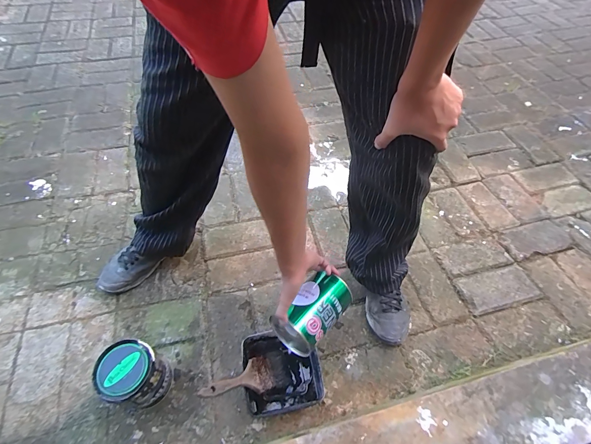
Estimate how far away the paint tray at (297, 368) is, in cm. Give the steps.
Edge pixels: (266, 330), (266, 416)
Physical size parallel to the image plane: about 18.8 cm
Size in pixels = 416 - 330 = 86 px
Focal length: about 320 px
Depth = focal length * physical size / size in pixels = 320 * 18.8 / 86 = 70.0 cm
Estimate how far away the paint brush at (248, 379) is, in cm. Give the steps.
Edge pixels: (198, 395), (267, 359)
Physical size parallel to the image plane: about 15.4 cm
Size in pixels = sqrt((267 - 198)^2 + (395 - 359)^2) = 78 px
Depth = focal length * physical size / size in pixels = 320 * 15.4 / 78 = 63.2 cm
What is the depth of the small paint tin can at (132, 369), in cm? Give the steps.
Edge pixels: (92, 373), (173, 373)
Physical size parallel to the image plane: about 16.3 cm
Size in pixels = 173 - 92 = 81 px
Depth = focal length * physical size / size in pixels = 320 * 16.3 / 81 = 64.4 cm
